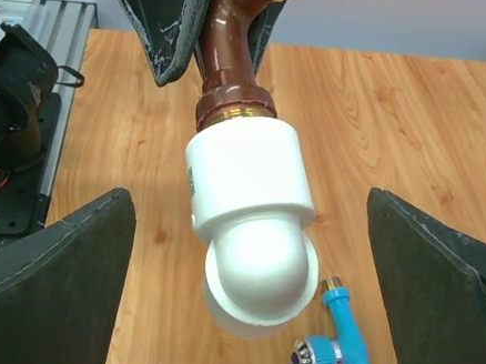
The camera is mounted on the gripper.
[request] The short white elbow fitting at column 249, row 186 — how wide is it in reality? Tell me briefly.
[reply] Roughly 3.3 cm.
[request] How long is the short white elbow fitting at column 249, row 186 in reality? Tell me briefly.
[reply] Looks like 6.2 cm.
